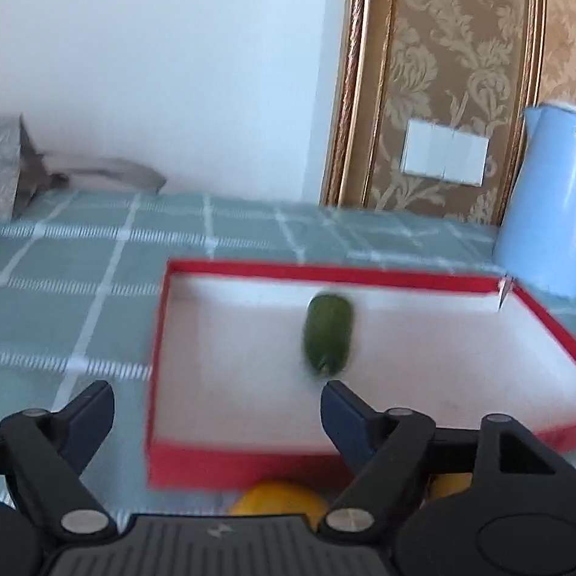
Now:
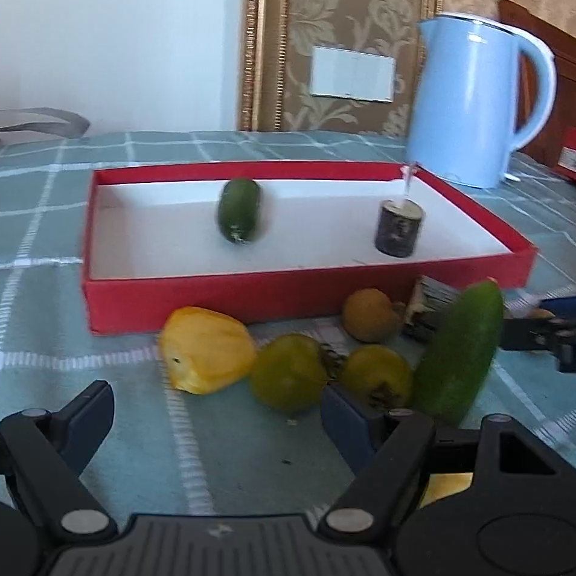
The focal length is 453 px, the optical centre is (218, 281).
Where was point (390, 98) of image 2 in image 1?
[480, 181]
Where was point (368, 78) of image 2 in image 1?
[461, 158]
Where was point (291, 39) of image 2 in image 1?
[386, 109]
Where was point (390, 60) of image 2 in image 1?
[484, 140]
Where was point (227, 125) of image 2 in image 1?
[311, 195]
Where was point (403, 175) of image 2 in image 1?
[499, 291]
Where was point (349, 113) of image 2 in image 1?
[437, 194]
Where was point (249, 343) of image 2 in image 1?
hidden
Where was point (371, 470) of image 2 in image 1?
on the gripper
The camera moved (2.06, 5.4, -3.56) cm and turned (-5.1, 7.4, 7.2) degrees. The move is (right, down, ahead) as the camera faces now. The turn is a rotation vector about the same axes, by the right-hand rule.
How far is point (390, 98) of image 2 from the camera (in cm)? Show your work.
Match in image 1: (480, 181)
Lens distortion: too large to triangulate
Depth by eye ≈ 78.1 cm
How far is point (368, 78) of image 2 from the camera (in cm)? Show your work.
Match in image 1: (461, 158)
Lens distortion: too large to triangulate
Depth by eye ≈ 75.0 cm
